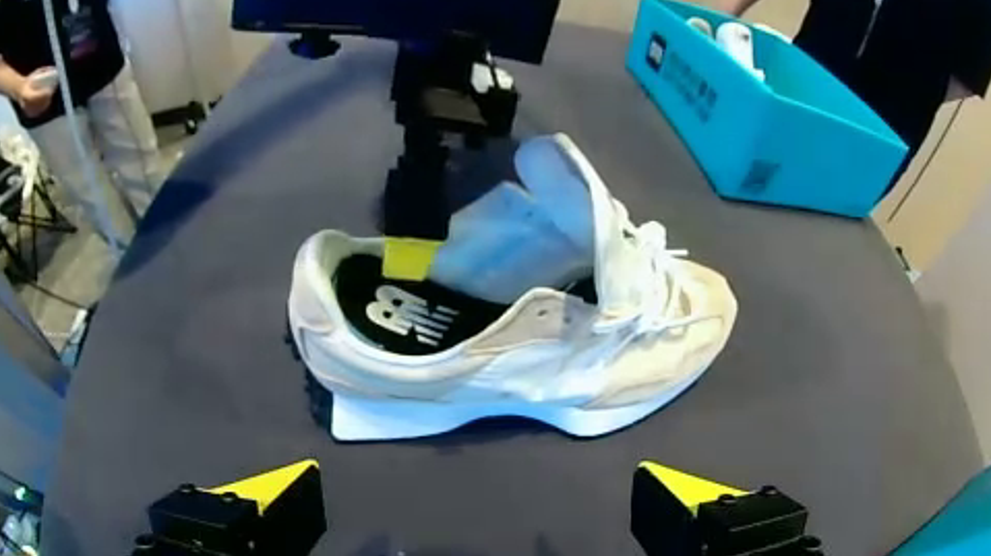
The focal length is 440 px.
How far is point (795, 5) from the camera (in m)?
1.147
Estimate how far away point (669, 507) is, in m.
0.087
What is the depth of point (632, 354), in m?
0.231
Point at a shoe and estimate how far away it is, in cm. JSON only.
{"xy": [559, 315], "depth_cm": 19.6}
